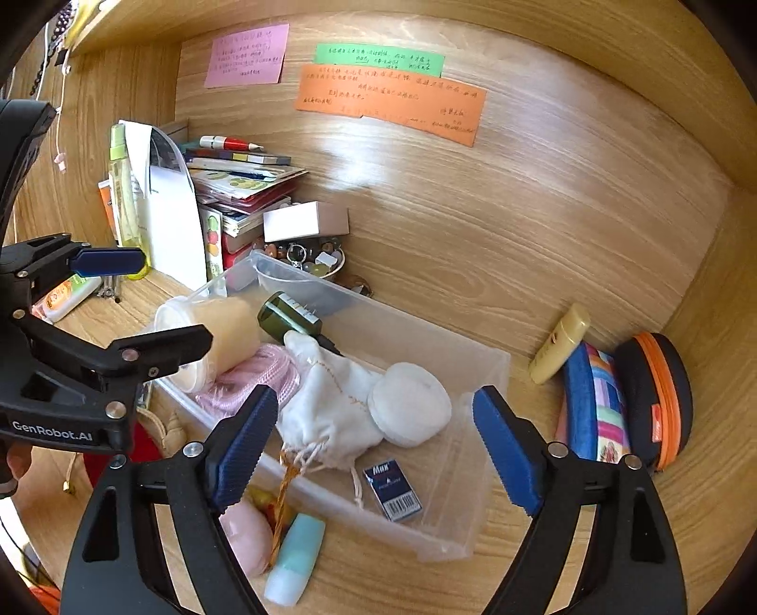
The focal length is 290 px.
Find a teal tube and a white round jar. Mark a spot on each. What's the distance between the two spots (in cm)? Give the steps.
Teal tube: pixel (296, 558), depth ≈ 13.3 cm
White round jar: pixel (409, 402), depth ≈ 21.5 cm
Offset in the image plane ≈ 11.7 cm
Depth offset = 21.5 - 13.3 = 8.2 cm
Straight-line distance = √(offset in the image plane² + depth offset²) = √(11.7² + 8.2²) = 14.3 cm
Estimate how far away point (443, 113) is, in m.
0.232
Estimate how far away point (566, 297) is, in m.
0.285
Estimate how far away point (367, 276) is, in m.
0.368
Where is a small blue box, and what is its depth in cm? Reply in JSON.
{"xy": [393, 490], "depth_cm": 18.4}
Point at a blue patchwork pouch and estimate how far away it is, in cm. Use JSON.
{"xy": [594, 407], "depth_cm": 20.6}
